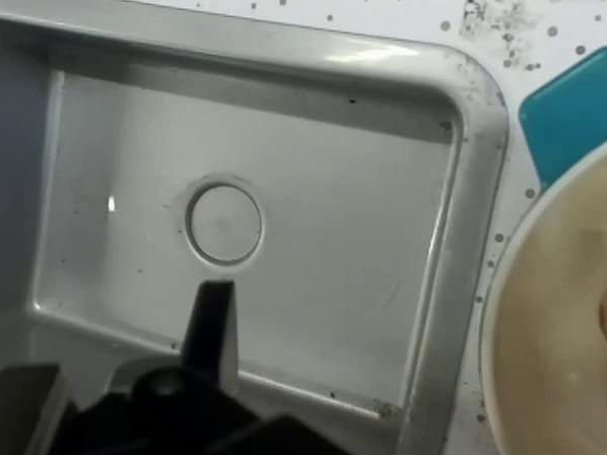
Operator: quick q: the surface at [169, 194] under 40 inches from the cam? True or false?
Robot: True.
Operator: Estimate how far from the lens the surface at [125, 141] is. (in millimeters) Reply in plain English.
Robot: The camera is separated from the surface at [125, 141] by 399 millimeters.
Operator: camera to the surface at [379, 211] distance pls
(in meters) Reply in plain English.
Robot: The distance from the camera to the surface at [379, 211] is 0.355 meters.
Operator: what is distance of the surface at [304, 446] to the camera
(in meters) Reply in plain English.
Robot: The surface at [304, 446] is at a depth of 0.093 meters.
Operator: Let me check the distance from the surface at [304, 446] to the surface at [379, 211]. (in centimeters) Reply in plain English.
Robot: The actual distance between the surface at [304, 446] and the surface at [379, 211] is close to 26.7 centimeters.
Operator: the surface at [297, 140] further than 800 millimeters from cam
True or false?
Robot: False.
